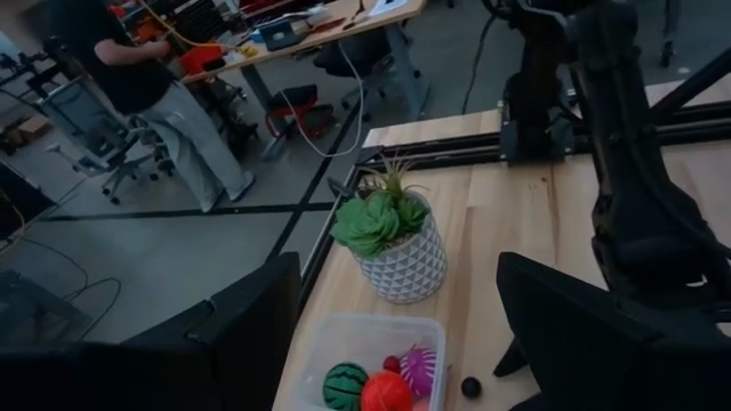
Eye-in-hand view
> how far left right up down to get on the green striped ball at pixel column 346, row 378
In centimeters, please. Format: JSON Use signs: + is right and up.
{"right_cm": -3.7, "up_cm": -29.3}
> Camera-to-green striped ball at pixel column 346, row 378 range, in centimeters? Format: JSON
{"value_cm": 45.0}
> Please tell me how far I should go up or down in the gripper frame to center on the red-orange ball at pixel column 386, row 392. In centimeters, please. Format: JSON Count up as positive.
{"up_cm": -28.1}
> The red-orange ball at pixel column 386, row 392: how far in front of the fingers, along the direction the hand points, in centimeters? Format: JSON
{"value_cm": 22.3}
